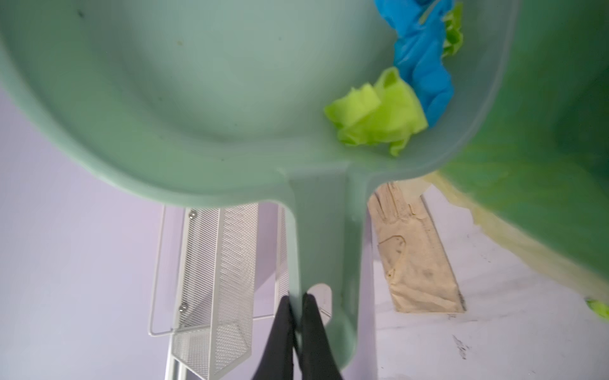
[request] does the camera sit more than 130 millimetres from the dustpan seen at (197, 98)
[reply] no
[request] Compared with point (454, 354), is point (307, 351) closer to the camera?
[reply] yes
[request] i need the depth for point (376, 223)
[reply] It's roughly 487 millimetres from the lens.
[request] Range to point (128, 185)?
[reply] Point (128, 185) sits about 50 millimetres away.
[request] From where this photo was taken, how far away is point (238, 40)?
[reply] 70 millimetres from the camera.
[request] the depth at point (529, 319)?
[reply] Roughly 263 millimetres from the viewpoint.
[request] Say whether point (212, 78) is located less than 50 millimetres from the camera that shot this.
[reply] no
